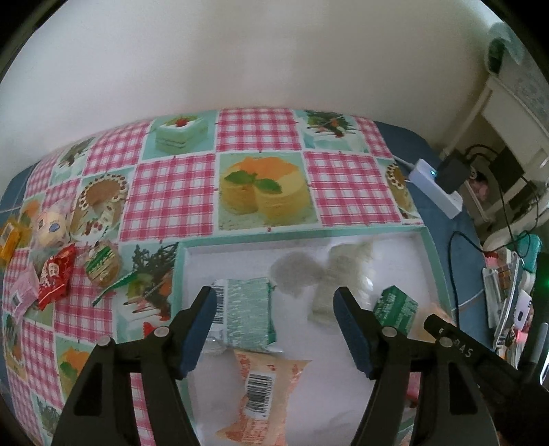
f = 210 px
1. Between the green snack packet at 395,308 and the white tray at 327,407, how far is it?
From the white tray at 327,407 to the green snack packet at 395,308 it is 117 mm.
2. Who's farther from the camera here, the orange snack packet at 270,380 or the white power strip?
Measured from the camera, the farther of the orange snack packet at 270,380 and the white power strip is the white power strip.
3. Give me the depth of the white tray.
The white tray is at a depth of 147 mm.
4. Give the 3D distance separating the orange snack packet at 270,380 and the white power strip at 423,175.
The real-world distance between the orange snack packet at 270,380 and the white power strip at 423,175 is approximately 350 mm.
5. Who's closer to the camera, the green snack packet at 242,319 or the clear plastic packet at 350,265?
For the green snack packet at 242,319 versus the clear plastic packet at 350,265, closer to the camera is the green snack packet.
